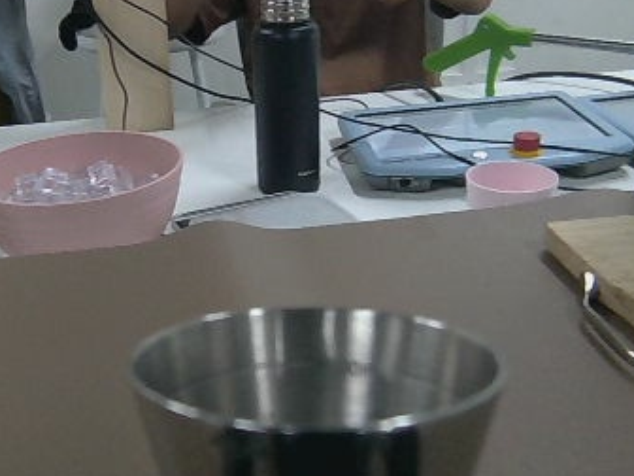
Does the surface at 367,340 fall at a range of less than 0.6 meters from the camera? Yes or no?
Yes

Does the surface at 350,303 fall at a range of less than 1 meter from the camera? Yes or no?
Yes

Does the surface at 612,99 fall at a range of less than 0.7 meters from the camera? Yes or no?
No

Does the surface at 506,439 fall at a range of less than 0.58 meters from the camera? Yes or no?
Yes

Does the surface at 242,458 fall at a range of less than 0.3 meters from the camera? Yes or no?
Yes

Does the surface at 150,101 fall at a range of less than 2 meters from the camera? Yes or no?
Yes

